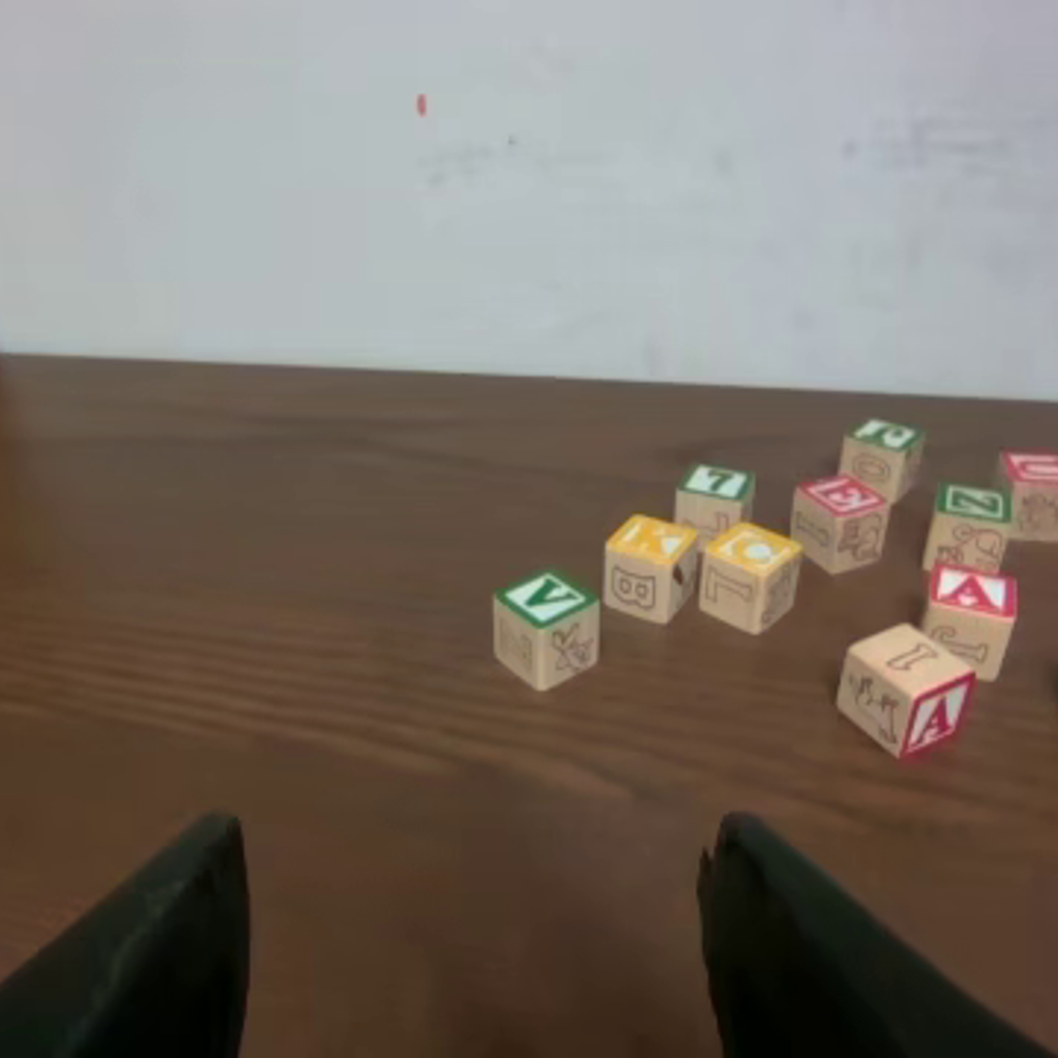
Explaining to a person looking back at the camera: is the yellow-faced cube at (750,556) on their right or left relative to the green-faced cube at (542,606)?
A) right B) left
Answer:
B)
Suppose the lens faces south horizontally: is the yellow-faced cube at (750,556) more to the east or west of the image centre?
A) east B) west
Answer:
B)
